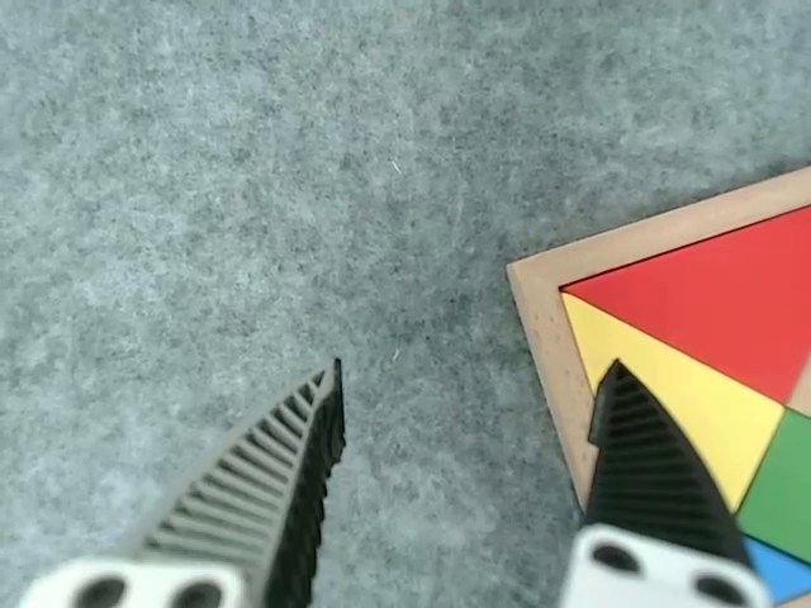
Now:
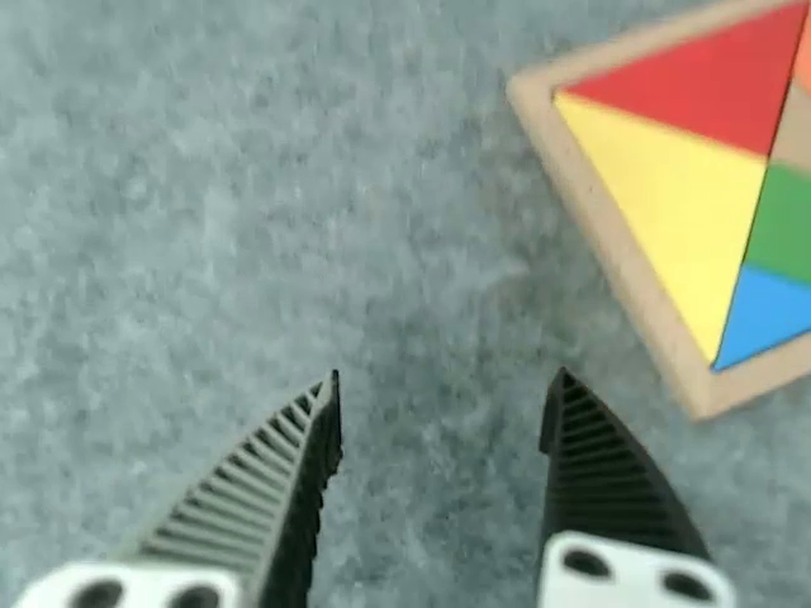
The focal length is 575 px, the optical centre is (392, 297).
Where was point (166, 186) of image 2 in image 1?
[79, 360]
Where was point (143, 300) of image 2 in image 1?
[51, 499]
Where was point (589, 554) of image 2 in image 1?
on the gripper
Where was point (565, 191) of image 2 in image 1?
[544, 411]
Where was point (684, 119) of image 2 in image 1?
[694, 349]
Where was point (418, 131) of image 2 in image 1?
[388, 316]
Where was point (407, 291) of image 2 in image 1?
[352, 512]
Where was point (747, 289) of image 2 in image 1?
hidden
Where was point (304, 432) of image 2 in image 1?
on the gripper
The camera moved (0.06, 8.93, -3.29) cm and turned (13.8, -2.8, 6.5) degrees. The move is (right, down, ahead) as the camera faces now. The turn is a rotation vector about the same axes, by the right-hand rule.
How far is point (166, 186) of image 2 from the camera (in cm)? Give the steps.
Same point in image 1: (79, 360)
Lens distortion: small
With the camera's turn undone = (79, 360) rotated by (-13.8, 2.8, -6.5) degrees = (113, 539)
Disparity in y = 539 − 186 = 353 px
Pixels from centre = 539 − 297 = 242 px
Depth = (focal length × move down − pixels from centre × move ahead) ÷ disparity = (575 × 8.93 − 242 × (-3.29)) ÷ 353 = (5134.75 − (-796.18)) ÷ 353 = 5930.93 ÷ 353 = 16.8 cm
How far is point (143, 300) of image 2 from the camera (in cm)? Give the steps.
Same point in image 1: (51, 499)
Lens distortion: small
With the camera's turn undone = (51, 499) rotated by (-13.8, 2.8, -6.5) degrees = (81, 706)
Disparity in y = 706 − 300 = 406 px
Pixels from centre = 706 − 297 = 409 px
Depth = (focal length × move down − pixels from centre × move ahead) ÷ disparity = (575 × 8.93 − 409 × (-3.29)) ÷ 406 = (5134.75 − (-1345.61)) ÷ 406 = 6480.36 ÷ 406 = 16.0 cm
